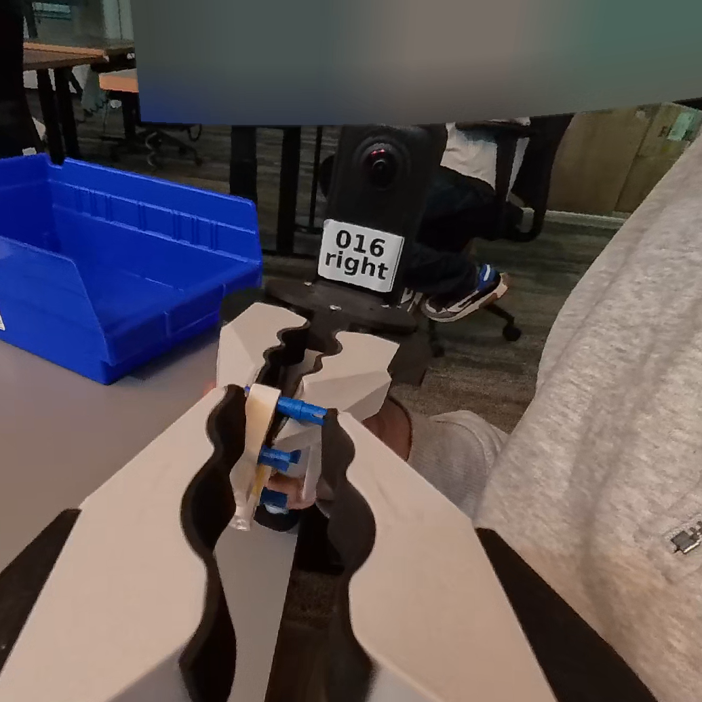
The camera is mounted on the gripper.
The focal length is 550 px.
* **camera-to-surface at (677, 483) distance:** 170 mm.
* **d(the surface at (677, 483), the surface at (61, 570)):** 170 mm.
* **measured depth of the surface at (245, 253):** 553 mm.
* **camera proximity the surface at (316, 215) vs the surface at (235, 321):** The surface at (235, 321).
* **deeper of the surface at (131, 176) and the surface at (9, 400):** The surface at (131, 176).
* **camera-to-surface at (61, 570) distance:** 73 mm.
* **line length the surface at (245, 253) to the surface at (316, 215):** 2748 mm.
